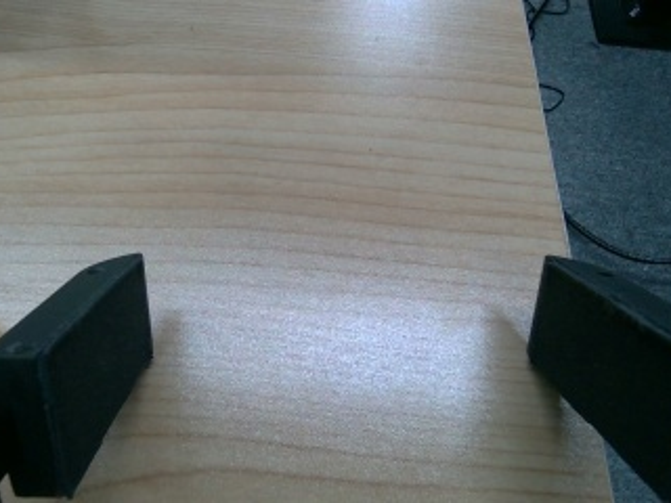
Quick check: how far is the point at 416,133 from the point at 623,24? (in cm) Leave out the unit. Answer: 132.3
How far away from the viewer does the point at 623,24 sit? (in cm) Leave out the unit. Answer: 115.1
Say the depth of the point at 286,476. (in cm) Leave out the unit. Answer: 8.9
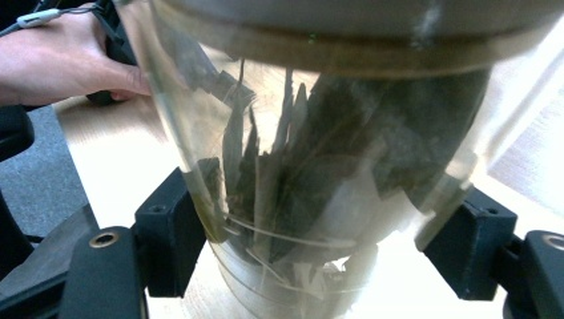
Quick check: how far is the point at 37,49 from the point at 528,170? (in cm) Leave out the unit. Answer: 36.3
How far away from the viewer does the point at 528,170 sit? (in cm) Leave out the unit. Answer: 20.5
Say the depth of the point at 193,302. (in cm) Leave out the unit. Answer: 15.5
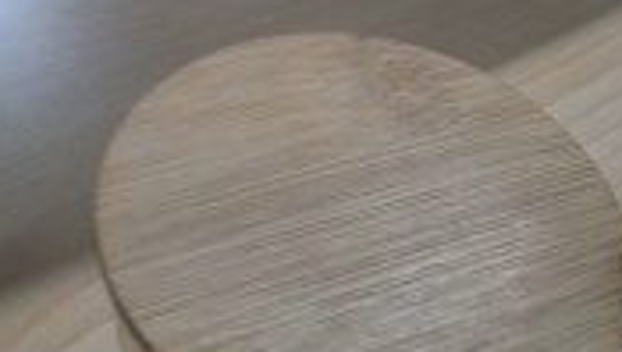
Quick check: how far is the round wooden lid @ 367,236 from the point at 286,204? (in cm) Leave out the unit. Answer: 1.1
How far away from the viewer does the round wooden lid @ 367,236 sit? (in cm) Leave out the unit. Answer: 9.7
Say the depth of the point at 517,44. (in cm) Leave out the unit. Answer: 27.2
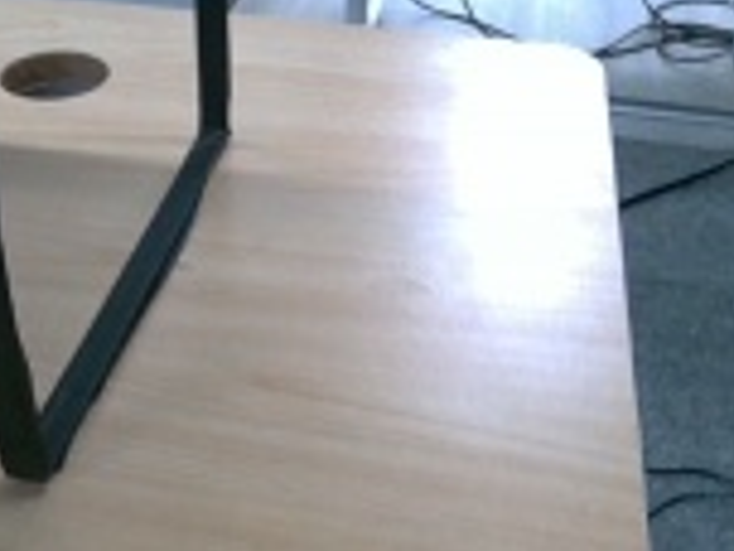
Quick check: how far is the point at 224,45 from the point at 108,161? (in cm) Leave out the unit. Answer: 6.5
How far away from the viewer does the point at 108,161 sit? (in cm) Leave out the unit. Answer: 42.3
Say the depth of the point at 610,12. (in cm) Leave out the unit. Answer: 217.4
